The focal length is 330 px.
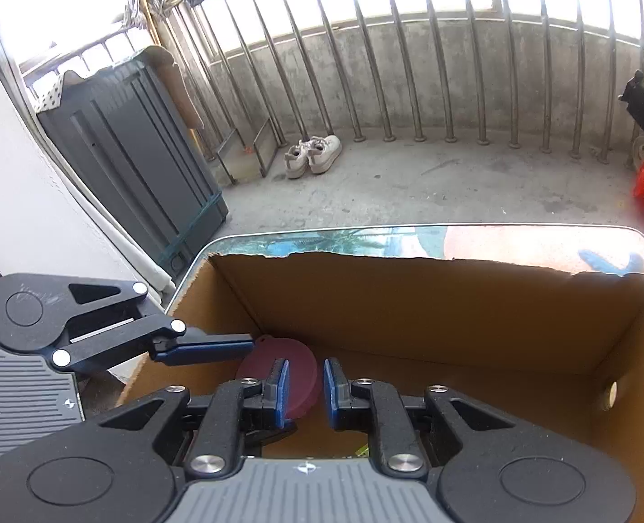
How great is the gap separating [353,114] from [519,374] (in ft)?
5.089

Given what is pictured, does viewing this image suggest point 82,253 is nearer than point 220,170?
Yes

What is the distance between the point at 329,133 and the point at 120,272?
1228mm

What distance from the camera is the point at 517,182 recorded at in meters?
1.112

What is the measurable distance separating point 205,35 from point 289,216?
1.163 metres

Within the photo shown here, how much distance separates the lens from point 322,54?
1.359 meters

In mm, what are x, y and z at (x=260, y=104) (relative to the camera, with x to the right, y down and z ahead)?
(-323, -855, 1660)

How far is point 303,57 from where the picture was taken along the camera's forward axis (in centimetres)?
137.5

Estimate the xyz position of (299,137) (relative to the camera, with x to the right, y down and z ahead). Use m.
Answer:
(-0.117, -0.675, 1.740)

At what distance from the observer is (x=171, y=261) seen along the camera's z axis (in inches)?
45.38

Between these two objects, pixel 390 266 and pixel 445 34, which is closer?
pixel 390 266

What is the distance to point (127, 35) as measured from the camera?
123.4 cm

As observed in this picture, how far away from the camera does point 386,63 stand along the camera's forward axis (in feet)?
4.259

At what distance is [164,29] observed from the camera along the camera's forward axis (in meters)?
1.336

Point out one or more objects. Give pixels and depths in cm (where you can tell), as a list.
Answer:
- open cardboard box [445,303]: 19.4 cm
- glass-topped table [514,243]
- maroon round lid [296,375]

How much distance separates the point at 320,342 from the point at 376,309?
0.082m

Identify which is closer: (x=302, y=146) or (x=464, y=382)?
(x=464, y=382)

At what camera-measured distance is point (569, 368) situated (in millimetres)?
190
